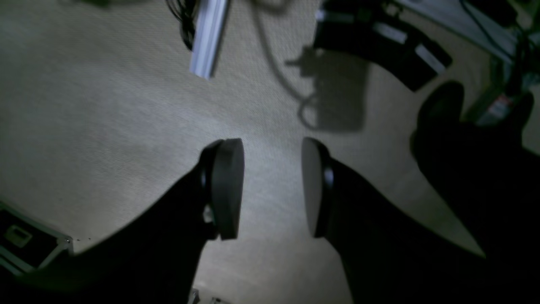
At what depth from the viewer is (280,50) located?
7.24 inches

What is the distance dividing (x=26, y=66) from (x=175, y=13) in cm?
15.6

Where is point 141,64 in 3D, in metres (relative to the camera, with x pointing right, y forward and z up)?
(-0.112, 0.199, 0.076)

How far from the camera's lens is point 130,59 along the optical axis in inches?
7.76

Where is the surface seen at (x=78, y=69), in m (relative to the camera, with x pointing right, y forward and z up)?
(-0.173, 0.206, 0.074)

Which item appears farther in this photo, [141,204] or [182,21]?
[141,204]

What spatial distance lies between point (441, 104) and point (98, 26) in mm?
290

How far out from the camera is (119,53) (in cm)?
19.5

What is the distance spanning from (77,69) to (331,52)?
0.223m

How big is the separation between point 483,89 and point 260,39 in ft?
0.601

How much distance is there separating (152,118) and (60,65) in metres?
0.091

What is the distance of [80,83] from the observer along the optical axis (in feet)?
0.694

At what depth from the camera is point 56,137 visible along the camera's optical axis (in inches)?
9.53

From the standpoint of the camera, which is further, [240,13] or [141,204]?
[141,204]

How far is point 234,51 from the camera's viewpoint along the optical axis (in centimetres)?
18.7

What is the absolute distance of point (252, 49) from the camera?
0.607ft

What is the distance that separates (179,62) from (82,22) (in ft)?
0.273

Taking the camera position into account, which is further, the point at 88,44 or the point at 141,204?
the point at 141,204

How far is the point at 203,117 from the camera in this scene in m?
0.216

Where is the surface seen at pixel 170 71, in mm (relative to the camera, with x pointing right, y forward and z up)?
(-87, 200, 70)

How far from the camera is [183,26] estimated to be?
0.181m
